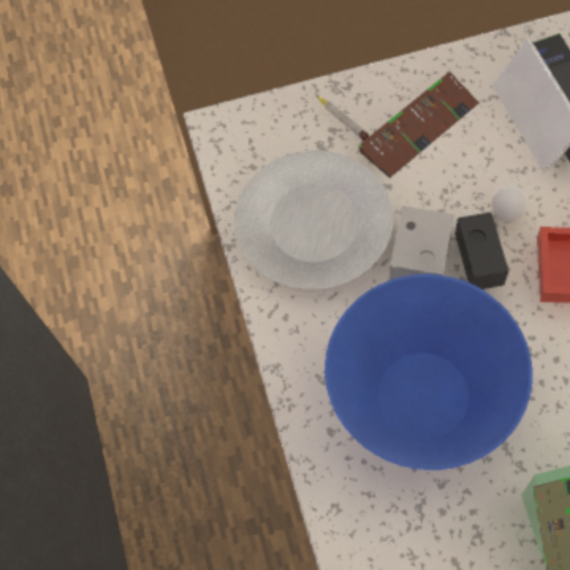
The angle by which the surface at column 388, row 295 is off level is 64°.
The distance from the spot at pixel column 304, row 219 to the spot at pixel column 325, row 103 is 15.8 centimeters.
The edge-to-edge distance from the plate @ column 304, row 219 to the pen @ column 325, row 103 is 3.5 centimeters.
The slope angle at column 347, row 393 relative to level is 59°.
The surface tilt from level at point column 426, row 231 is 0°.
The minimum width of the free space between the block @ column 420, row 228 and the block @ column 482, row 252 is 0.6 centimeters.
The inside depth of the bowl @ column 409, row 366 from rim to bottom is 8.2 centimeters.
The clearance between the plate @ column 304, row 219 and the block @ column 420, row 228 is 0.8 centimeters.
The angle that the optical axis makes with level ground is 64°.
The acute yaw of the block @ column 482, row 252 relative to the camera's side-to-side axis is 81°.
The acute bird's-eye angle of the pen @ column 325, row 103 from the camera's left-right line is 47°.
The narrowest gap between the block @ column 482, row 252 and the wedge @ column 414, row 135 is 10.3 centimeters.
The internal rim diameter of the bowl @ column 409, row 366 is 19.3 centimeters.
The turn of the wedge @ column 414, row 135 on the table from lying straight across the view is 42°.
